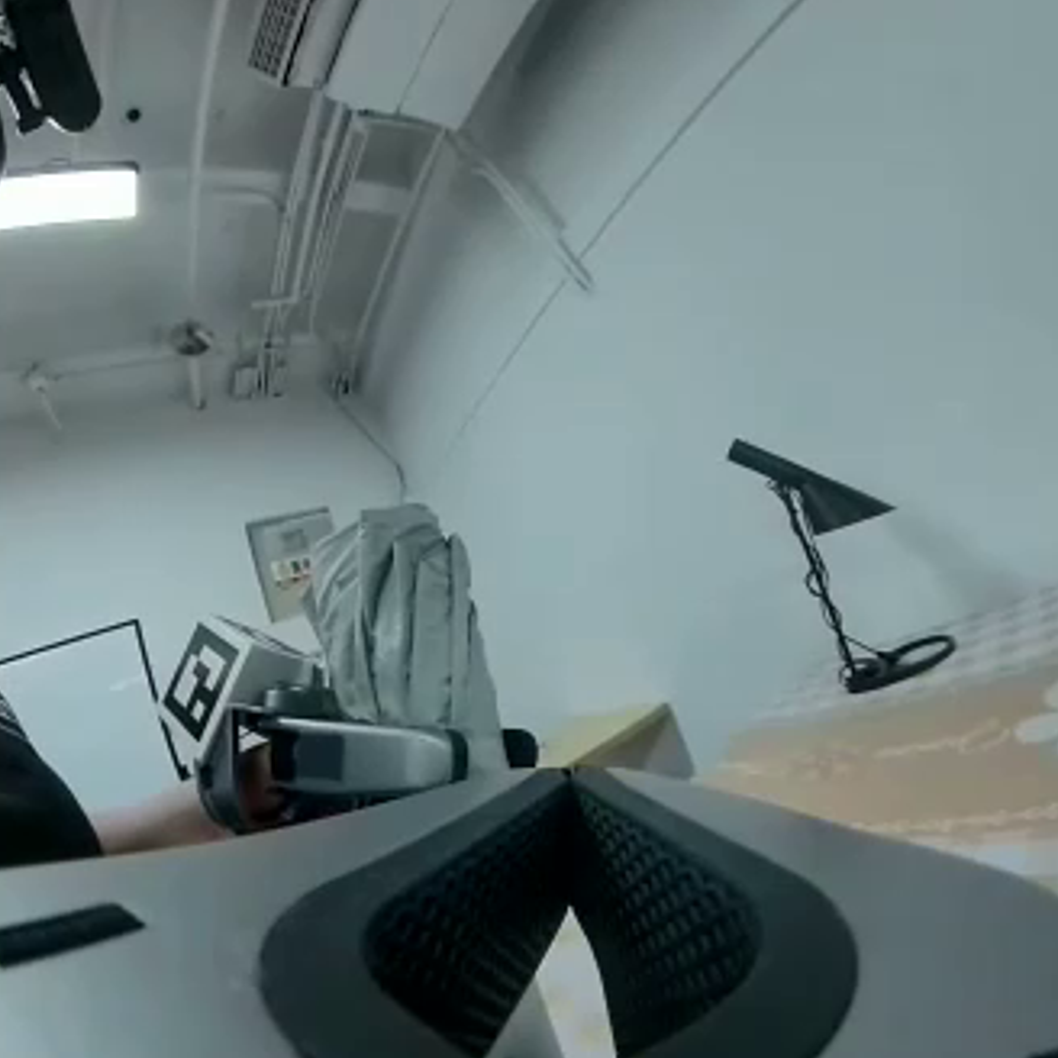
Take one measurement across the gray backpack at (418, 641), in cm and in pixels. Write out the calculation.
True size ≈ 8.2 cm
Opposite edges: (325, 660), (480, 629)
Size in the image = √((480 − 325)² + (660 − 629)²) = 158 px
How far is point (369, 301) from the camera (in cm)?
238.9
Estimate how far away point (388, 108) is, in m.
1.31
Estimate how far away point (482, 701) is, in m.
0.24
